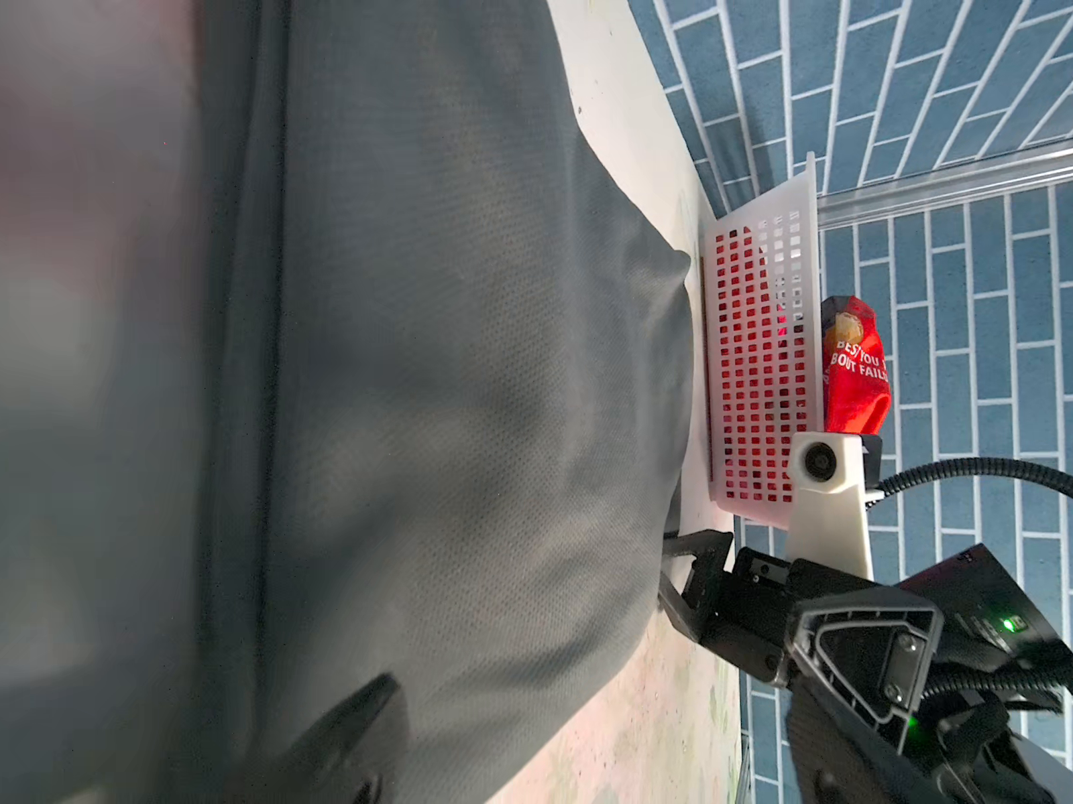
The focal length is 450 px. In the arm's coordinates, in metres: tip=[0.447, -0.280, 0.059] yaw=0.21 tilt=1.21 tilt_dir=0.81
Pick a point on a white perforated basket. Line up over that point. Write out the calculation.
White perforated basket: at (764, 244)
Going straight down, the gripper lands at: (442, 668)
Error right in the picture ~ 0.363 m
Error up in the picture ~ 0.255 m
Picture right, in the arm's axes = (cos(yaw), sin(yaw)) = (cos(0.21), sin(0.21)) = (0.978, 0.208)
Picture up, in the arm's axes = (-sin(yaw), cos(yaw)) = (-0.208, 0.978)
Move = error right * picture right + error up * picture up = 0.363 * (0.978, 0.208) + 0.255 * (-0.208, 0.978) = (0.302, 0.325) m
Goal = tip + move = (0.447, -0.280) + (0.302, 0.325) = (0.749, 0.045) m
Length of the move = sqrt(0.302**2 + 0.325**2) = 0.444 m
Lined up before moving (within 0.02 m)? 0.444 >= 0.02, so no
